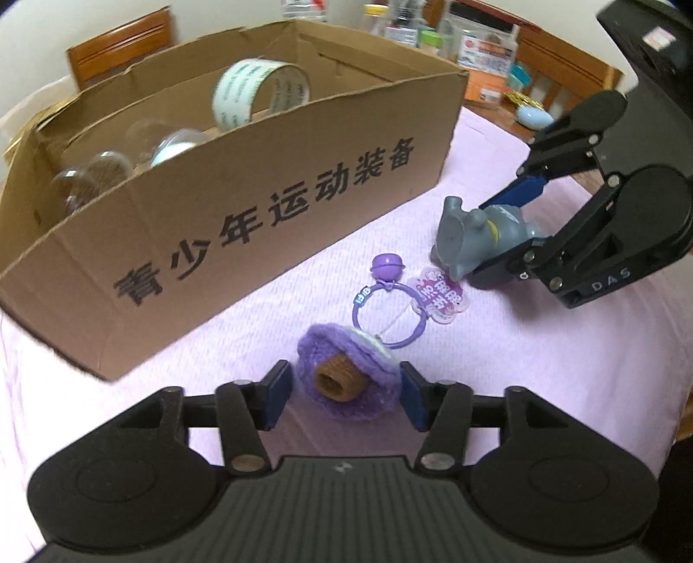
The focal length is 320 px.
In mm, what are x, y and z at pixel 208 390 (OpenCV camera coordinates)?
(-72, 53, 156)

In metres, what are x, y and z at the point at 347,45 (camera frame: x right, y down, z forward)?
(0.004, -0.218, 0.226)

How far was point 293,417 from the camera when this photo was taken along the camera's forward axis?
151 millimetres

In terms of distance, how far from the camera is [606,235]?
0.10 meters

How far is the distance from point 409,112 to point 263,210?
0.328 feet

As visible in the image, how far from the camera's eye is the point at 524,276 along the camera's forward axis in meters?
0.16

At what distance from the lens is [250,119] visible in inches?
8.65

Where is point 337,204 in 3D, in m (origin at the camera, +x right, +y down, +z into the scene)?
(-0.004, -0.051, 0.184)

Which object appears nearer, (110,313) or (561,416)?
(561,416)

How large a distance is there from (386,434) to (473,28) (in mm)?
437

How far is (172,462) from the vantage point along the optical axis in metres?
0.05

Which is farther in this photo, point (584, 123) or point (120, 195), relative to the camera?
point (584, 123)

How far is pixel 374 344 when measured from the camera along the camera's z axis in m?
0.14

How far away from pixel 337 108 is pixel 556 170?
14.2cm

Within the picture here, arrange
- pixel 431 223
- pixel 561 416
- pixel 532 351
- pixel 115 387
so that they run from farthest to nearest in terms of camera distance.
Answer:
pixel 431 223 → pixel 532 351 → pixel 115 387 → pixel 561 416

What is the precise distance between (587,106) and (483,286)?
14.4 cm

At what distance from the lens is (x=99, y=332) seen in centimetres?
12.4

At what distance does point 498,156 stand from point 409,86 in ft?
0.65

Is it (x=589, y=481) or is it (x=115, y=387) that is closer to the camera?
(x=589, y=481)

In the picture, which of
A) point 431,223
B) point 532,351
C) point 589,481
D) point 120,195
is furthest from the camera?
point 431,223

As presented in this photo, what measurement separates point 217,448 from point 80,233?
11.8 centimetres

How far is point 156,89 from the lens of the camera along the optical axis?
0.727 ft

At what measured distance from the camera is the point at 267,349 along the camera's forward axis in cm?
17.1
